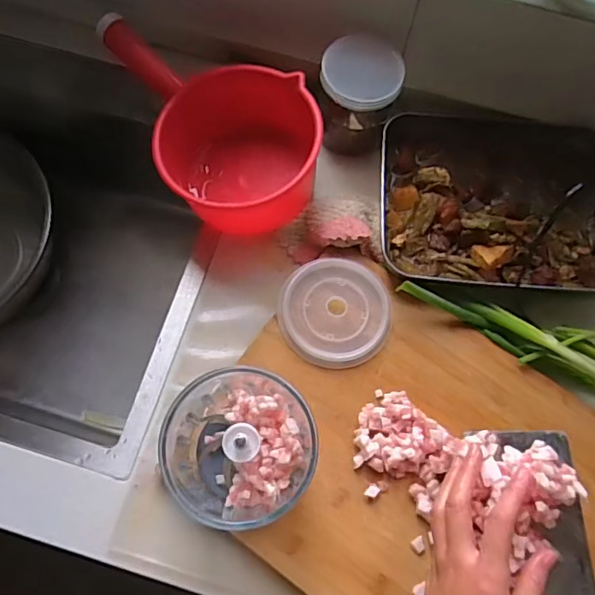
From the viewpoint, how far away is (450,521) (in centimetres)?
40.3

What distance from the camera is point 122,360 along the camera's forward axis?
82.9 centimetres

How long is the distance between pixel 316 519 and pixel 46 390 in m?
0.447

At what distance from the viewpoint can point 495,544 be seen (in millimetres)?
378

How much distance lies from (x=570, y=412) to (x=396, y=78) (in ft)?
1.256

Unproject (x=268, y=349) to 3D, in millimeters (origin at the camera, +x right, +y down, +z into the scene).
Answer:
(-28, 51, 529)

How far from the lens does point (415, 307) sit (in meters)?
0.553

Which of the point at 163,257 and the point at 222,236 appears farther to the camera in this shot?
the point at 163,257

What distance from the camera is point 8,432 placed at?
21.12 inches

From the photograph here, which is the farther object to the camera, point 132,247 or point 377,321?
point 132,247

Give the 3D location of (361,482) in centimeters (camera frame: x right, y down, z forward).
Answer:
(5.9, 17.3, 50.0)

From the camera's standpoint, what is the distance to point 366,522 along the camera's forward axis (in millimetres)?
490

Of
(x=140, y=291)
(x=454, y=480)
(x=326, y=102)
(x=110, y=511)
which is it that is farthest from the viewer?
(x=140, y=291)

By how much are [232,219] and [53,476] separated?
31.7 cm

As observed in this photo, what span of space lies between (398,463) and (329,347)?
0.126m

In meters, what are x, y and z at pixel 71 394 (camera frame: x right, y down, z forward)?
(-0.317, 0.136, 0.752)

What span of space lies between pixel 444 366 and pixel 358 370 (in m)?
0.088

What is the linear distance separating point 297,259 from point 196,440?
219 mm

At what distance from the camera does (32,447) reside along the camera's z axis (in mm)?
535

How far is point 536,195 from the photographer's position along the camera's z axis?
61.1cm

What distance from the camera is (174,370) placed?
544 mm

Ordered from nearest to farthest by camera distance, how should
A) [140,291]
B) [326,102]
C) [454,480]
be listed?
[454,480]
[326,102]
[140,291]

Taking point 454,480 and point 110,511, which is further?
point 110,511
